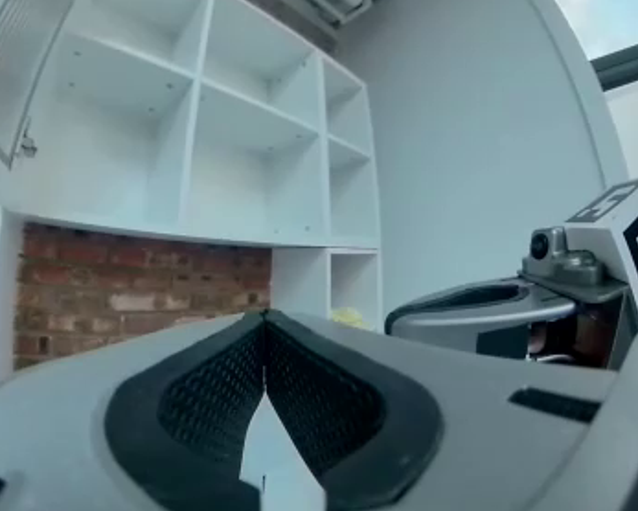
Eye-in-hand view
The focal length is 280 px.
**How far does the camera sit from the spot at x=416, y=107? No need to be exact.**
Estimated at 113 centimeters.

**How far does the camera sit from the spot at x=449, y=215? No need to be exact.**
Estimated at 110 centimeters.

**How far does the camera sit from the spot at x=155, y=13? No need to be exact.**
Estimated at 47 centimeters.

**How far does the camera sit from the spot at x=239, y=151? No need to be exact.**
Estimated at 79 centimeters.

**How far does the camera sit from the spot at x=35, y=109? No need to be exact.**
Estimated at 23 centimeters.

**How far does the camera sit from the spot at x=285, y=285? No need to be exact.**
Estimated at 84 centimeters.

